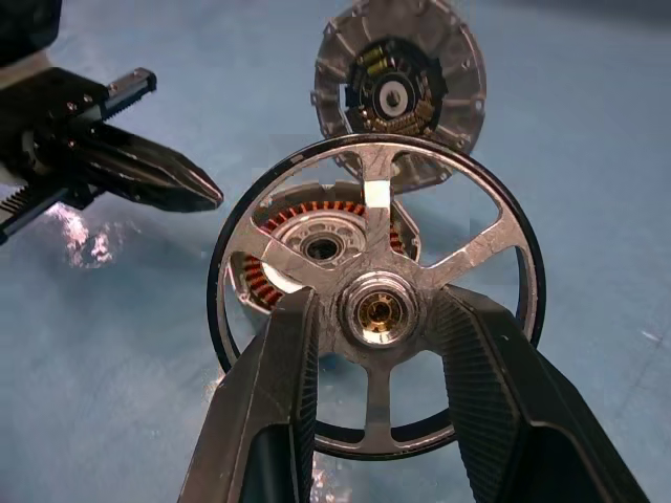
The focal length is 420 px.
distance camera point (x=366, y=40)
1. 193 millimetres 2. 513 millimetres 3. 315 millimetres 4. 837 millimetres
1

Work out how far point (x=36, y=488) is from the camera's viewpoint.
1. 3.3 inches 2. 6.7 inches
2

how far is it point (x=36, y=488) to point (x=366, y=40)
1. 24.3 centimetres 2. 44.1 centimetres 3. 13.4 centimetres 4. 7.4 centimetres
1

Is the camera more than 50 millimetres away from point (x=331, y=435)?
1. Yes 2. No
1

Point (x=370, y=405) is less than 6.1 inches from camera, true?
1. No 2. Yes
2

